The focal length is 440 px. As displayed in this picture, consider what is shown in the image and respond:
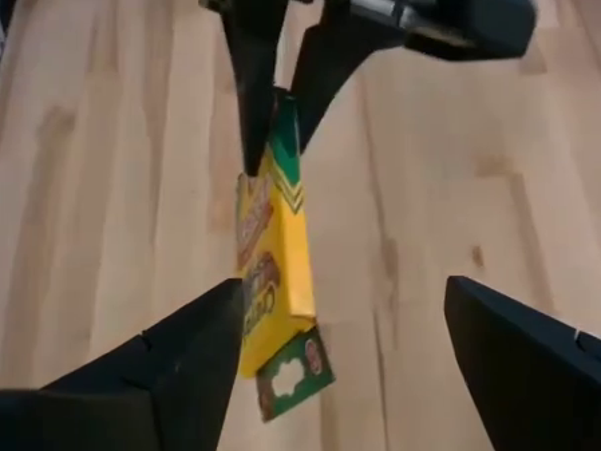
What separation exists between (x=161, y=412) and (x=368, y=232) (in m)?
0.302

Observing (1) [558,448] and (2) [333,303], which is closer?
(1) [558,448]

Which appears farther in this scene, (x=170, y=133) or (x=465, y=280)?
(x=170, y=133)

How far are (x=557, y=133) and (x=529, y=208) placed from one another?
77 millimetres

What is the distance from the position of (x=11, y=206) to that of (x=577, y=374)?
464mm

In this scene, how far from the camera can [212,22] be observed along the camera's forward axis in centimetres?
46.1

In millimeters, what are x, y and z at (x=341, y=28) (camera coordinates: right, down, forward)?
(17, -81, 180)

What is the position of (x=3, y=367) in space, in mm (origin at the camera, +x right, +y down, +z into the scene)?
(-237, 113, 351)

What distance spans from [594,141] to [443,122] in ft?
0.412

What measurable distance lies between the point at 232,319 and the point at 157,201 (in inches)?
12.50

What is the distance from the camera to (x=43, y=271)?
37.8cm

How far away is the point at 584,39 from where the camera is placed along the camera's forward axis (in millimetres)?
395

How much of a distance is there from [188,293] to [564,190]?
31.6 centimetres

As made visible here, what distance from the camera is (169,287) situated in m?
0.359

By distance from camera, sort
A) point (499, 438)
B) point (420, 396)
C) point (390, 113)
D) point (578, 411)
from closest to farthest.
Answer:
point (578, 411)
point (499, 438)
point (420, 396)
point (390, 113)

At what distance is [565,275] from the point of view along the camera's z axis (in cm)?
32.1

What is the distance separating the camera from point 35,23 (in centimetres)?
49.3

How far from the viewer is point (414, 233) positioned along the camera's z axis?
1.144ft

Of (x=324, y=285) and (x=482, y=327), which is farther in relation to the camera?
(x=324, y=285)

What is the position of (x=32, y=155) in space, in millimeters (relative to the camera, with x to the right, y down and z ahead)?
(-257, -67, 425)

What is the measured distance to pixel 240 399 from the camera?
1.051 ft

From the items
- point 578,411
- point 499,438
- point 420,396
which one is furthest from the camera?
point 420,396

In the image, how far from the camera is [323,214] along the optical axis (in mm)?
365
